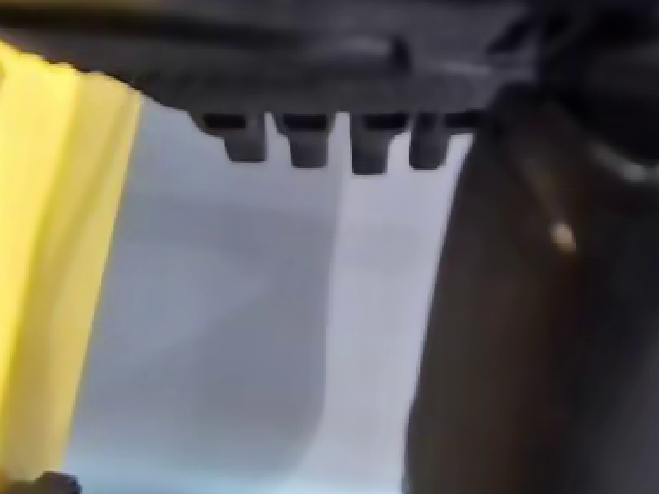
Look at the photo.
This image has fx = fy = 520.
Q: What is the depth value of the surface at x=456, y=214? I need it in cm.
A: 6.3 cm
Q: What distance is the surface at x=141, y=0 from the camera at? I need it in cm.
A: 5.3 cm
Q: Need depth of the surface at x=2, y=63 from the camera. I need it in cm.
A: 9.7 cm
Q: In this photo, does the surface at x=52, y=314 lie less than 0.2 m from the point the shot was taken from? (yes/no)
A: yes
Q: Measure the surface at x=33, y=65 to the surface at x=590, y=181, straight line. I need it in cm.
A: 10.6 cm
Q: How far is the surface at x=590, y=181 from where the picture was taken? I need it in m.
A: 0.046 m
